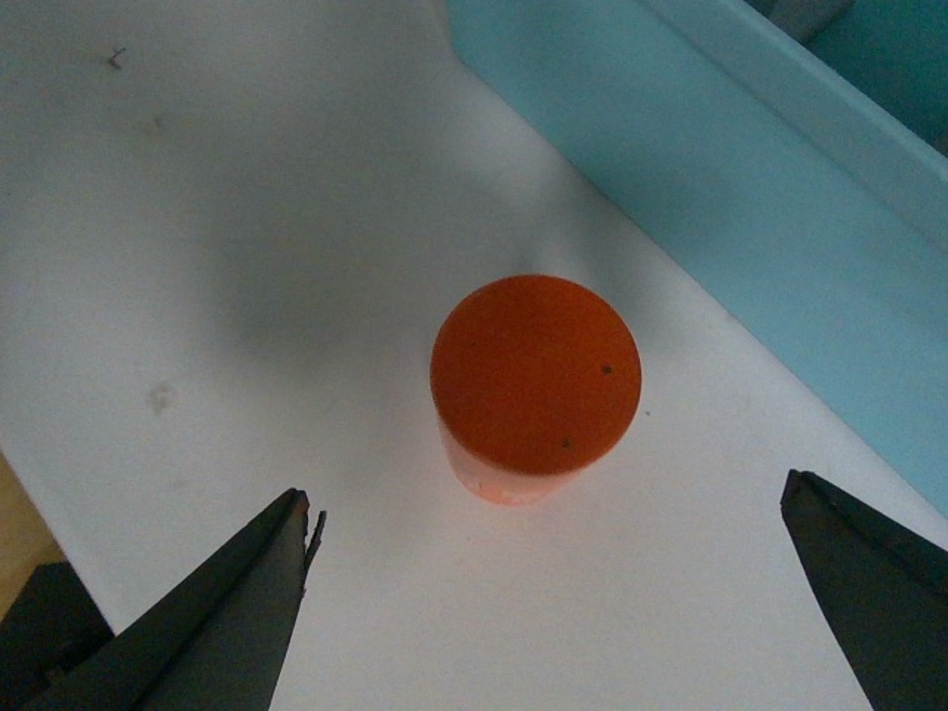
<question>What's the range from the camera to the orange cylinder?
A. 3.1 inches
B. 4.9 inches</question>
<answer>B.</answer>
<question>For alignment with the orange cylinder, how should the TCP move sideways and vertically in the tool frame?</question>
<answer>right 0.2 inches; up 0.2 inches</answer>
